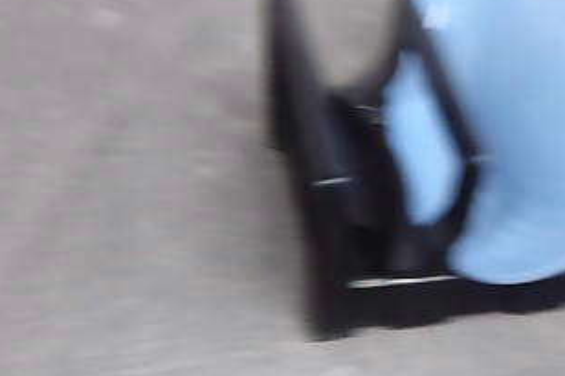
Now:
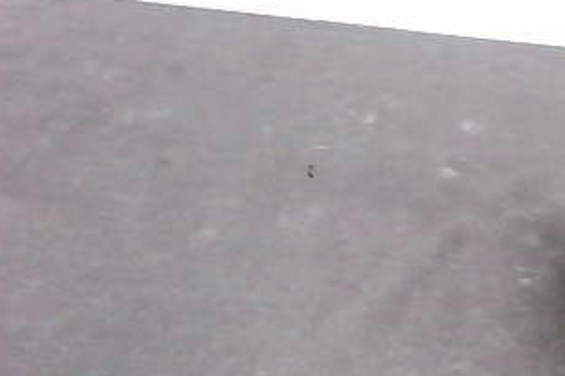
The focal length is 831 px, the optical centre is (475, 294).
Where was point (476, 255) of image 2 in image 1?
[143, 142]
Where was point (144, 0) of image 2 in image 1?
out of view
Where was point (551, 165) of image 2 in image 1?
out of view
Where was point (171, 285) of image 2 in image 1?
out of view
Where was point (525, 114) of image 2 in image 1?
out of view
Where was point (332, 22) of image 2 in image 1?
out of view
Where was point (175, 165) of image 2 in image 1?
out of view
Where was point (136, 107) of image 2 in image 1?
out of view
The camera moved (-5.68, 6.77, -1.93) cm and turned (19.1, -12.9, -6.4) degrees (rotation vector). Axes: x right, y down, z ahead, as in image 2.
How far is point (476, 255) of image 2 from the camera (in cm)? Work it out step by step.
In image 1: (143, 142)
Lens distortion: small
Without the rotation = (143, 142) rotated by (-19.1, 12.9, 6.4) degrees = (351, 399)
Parallax in y = 399 − 255 = 144 px
Pixels from centre = 399 − 294 = 105 px
Depth = (focal length × move down − pixels from centre × move ahead) / parallax = (831 × 6.77 − 105 × (-1.93)) / 144 = (5625.87 − (-202.65)) / 144 = 5828.52 / 144 = 40.5 cm
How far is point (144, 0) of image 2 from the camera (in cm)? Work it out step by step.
In image 1: out of view, so can't triangulate
Depth ≈ 68.4 cm
